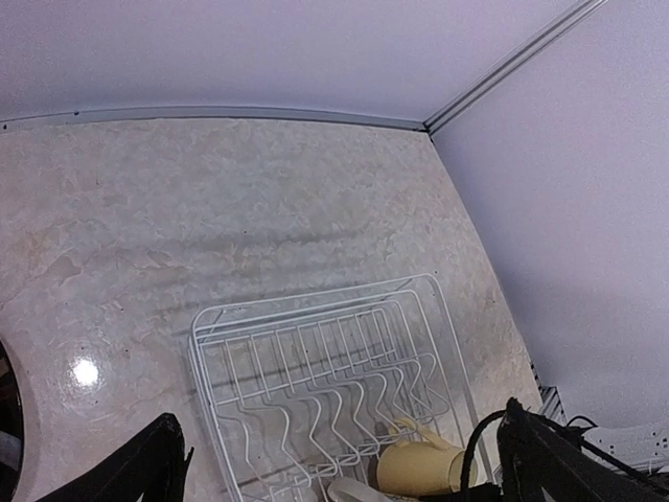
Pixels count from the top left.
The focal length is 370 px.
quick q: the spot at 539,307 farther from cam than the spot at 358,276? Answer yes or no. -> yes
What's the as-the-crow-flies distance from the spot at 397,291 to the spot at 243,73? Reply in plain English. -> I get 406 millimeters.
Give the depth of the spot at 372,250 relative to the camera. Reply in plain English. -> I'd say 577 millimeters.
